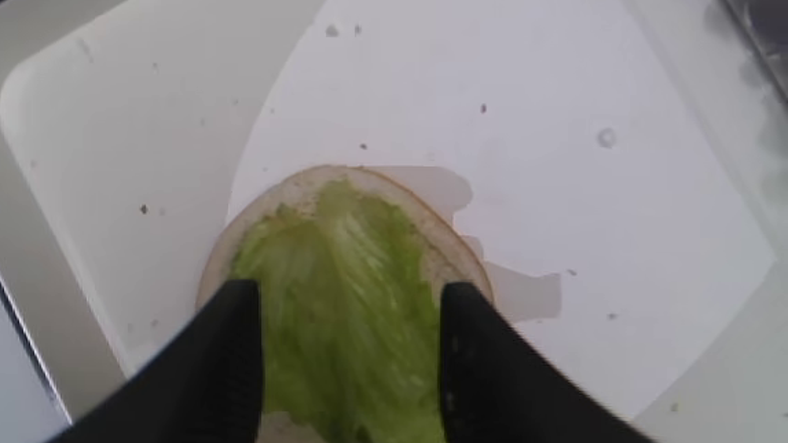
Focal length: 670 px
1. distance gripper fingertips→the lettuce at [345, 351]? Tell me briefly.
From the fingertips, the distance to the lettuce at [345, 351] comes to 67 millimeters.
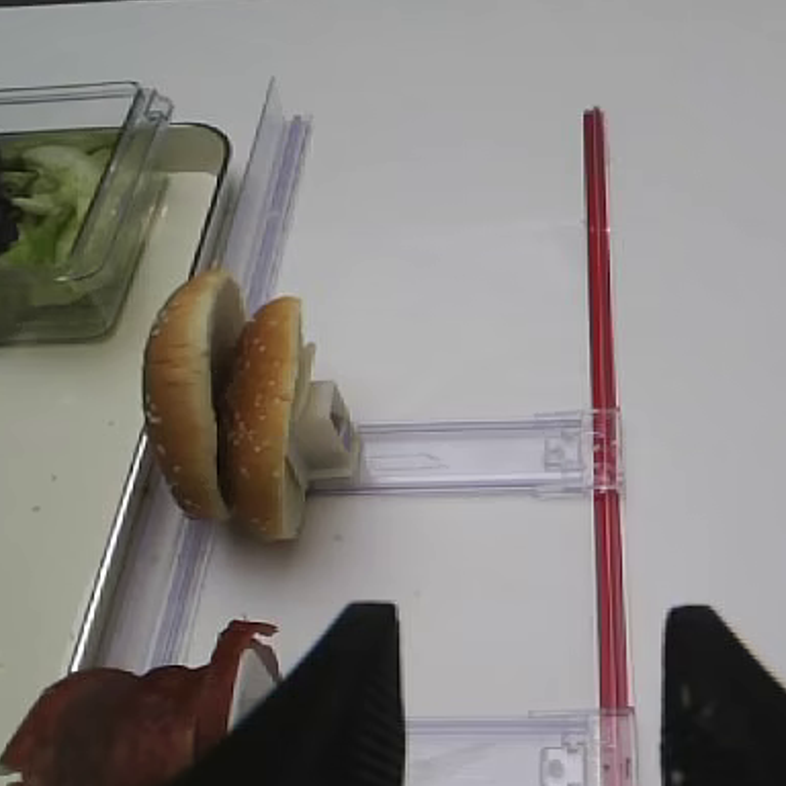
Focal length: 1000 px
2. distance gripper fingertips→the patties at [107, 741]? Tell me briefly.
From the fingertips, the distance to the patties at [107, 741] comes to 224 millimeters.
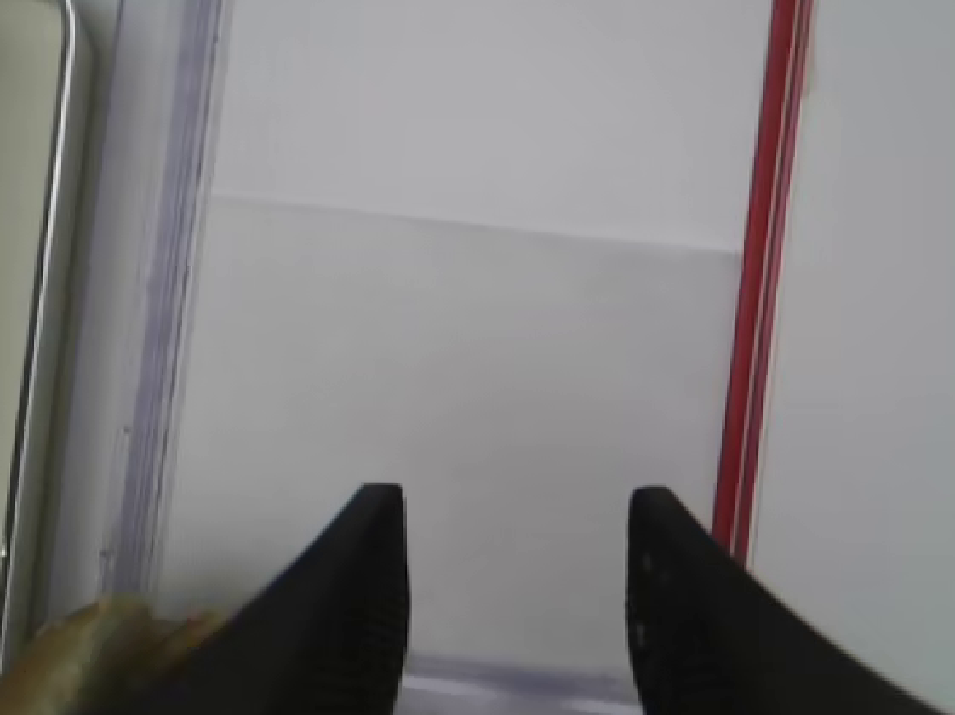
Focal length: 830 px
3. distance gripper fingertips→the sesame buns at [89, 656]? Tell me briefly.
From the fingertips, the distance to the sesame buns at [89, 656] comes to 100 millimeters.
